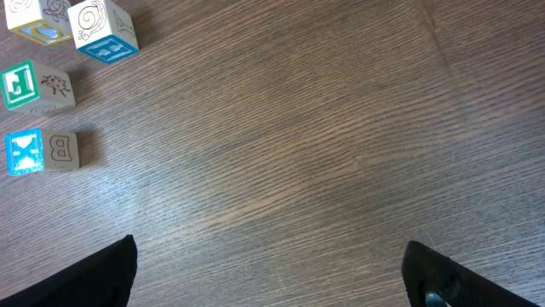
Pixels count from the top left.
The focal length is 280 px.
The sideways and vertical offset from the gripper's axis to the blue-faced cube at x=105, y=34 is 11.4cm to the left and 6.7cm up.
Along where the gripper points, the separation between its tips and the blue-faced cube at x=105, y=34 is 13.2cm.
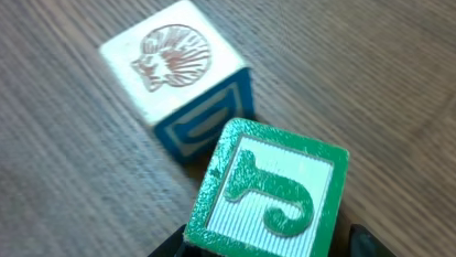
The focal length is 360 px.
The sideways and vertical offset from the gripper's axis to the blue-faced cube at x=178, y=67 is 2.5cm to the left and 4.2cm up.
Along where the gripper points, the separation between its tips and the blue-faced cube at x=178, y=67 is 1.8cm.
